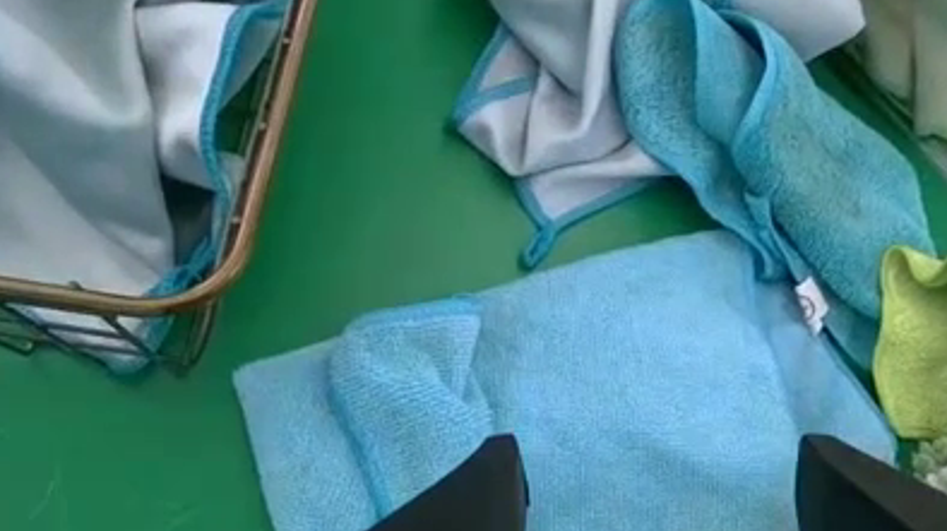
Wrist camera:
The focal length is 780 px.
(1) Moving left or right — which one takes the gripper away from the light blue towel seen at (563, 452)?
Solution: right
(2) If we drive the gripper forward 550 millimeters, do the fingertips go past the point where they'd be even with the teal towel seen at (767, 128)?
Solution: yes
(3) Assuming the teal towel seen at (767, 128) does not move, does the gripper need to slide leftward to line up with it?
Solution: no
(4) which way does the light blue towel seen at (563, 452) move in the image to get to the teal towel seen at (767, 128), up or down?
Solution: up
(5) Looking at this image, if the gripper moves 80 millimeters forward, will the fingertips stop short of the light blue towel seen at (563, 452)?
Solution: yes
